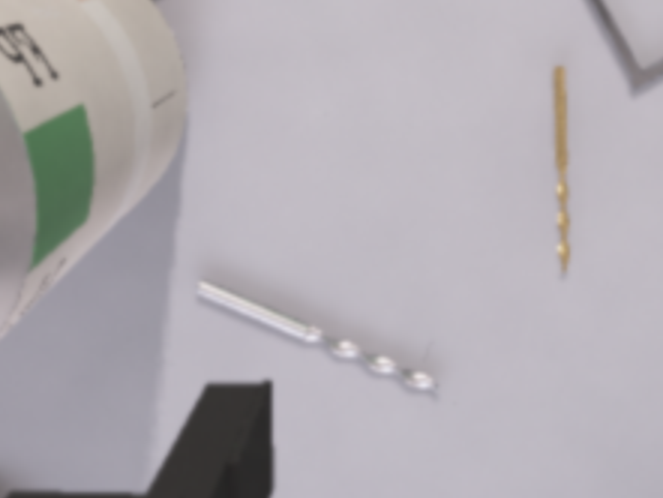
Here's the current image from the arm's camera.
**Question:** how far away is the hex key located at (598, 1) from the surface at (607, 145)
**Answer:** Around 35 mm.

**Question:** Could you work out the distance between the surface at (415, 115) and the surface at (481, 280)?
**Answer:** Around 45 mm.

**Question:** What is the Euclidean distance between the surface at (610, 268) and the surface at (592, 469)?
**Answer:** Around 55 mm.

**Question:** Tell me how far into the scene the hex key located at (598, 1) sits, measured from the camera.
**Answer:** Around 262 mm.

